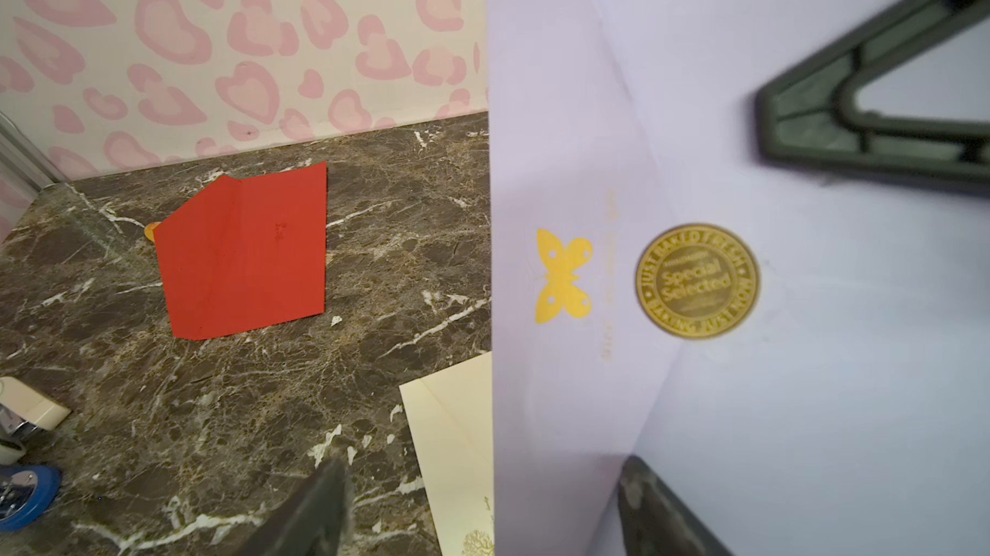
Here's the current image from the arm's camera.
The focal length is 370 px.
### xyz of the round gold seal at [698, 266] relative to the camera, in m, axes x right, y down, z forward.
[0.048, 0.000, 0.079]

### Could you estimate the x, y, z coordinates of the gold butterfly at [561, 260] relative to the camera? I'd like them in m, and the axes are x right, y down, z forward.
[0.020, -0.002, 0.088]

